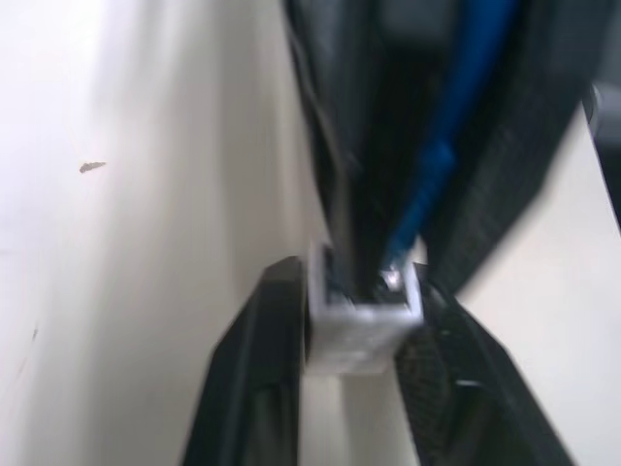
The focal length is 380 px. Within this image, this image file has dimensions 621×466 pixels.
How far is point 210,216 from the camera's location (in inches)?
4.39

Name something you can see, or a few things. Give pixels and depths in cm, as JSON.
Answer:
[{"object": "white coupler", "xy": [363, 325], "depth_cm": 7.3}]

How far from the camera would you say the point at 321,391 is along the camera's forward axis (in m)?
0.092

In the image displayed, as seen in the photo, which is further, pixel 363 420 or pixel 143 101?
pixel 143 101

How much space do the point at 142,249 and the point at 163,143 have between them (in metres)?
0.037

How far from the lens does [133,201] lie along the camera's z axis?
112mm

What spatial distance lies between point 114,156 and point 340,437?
10.2 centimetres

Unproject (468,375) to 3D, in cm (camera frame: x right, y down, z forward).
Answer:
(2.6, 2.3, 6.2)

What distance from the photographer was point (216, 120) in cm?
12.6

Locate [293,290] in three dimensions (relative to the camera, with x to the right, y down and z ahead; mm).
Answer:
(-3, 11, 75)

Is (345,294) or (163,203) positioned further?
(163,203)

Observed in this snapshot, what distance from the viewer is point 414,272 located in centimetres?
7.7

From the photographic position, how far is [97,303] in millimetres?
99

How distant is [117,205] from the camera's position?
4.36 inches

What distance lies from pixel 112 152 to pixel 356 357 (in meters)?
0.095

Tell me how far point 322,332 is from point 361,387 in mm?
27

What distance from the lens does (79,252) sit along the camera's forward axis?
104 mm
